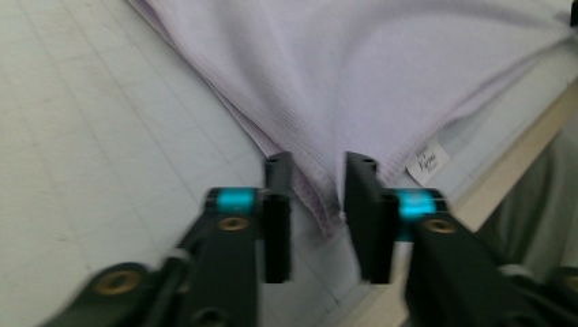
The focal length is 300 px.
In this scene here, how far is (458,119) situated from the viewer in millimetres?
175

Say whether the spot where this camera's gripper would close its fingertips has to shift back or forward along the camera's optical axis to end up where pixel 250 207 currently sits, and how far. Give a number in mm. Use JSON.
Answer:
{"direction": "back", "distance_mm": 36}

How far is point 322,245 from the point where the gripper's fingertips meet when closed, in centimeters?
2.5

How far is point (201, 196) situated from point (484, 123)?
0.559 feet

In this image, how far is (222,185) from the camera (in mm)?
123

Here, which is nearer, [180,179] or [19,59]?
[180,179]

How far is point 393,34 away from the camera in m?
0.202

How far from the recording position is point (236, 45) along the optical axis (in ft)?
0.513

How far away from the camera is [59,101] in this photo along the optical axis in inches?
5.24

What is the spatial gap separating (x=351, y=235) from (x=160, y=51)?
0.145 meters

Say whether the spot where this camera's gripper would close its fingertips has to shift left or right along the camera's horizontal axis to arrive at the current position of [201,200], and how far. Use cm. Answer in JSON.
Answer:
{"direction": "left", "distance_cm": 4.5}

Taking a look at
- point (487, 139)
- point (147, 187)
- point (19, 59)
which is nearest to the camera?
point (147, 187)

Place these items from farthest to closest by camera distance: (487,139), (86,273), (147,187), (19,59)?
1. (487,139)
2. (19,59)
3. (147,187)
4. (86,273)

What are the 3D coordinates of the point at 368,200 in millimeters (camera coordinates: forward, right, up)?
(78, 21, -10)

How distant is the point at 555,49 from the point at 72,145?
36.1 centimetres

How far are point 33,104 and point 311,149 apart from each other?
12.5cm

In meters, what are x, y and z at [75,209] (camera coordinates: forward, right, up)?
(0.107, -0.078, -0.017)

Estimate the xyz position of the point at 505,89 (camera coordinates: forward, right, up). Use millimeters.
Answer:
(206, 151, 52)

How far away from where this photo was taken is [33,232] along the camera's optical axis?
0.328ft

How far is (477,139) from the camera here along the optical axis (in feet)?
0.556

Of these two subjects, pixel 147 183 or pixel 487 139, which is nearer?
pixel 147 183

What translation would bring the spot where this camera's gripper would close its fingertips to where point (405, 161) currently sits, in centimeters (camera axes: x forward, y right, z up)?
(2.2, 4.4, 0.8)

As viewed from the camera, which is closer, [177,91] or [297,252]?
[297,252]

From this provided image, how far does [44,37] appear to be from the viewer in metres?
0.155

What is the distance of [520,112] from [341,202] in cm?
16.8

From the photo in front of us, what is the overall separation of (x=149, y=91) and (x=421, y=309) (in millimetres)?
145

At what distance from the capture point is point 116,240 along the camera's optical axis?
4.07 inches
